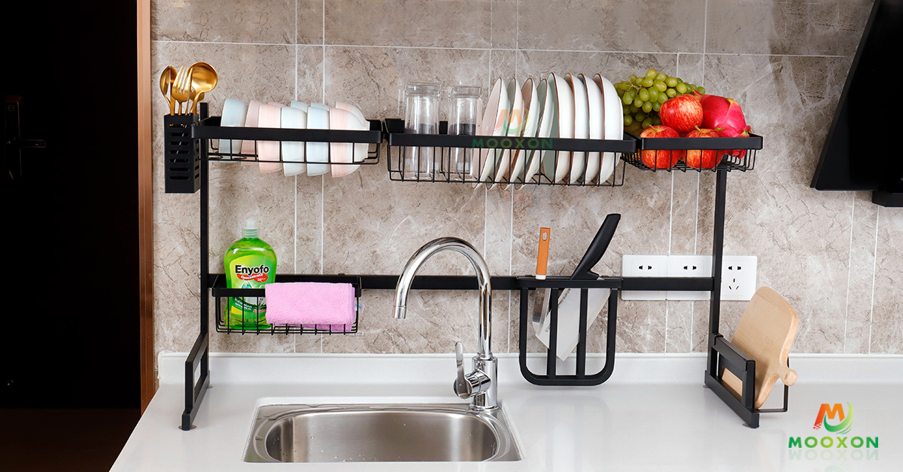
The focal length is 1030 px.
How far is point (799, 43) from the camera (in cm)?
204.1
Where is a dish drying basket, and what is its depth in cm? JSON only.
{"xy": [494, 156], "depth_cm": 183.4}
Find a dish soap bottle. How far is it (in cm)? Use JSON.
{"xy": [248, 275], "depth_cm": 193.1}
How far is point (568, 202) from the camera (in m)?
2.050
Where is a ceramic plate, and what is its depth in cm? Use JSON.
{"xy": [579, 125], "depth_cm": 181.8}
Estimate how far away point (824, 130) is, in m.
2.065
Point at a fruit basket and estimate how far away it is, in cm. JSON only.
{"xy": [695, 153], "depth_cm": 185.1}
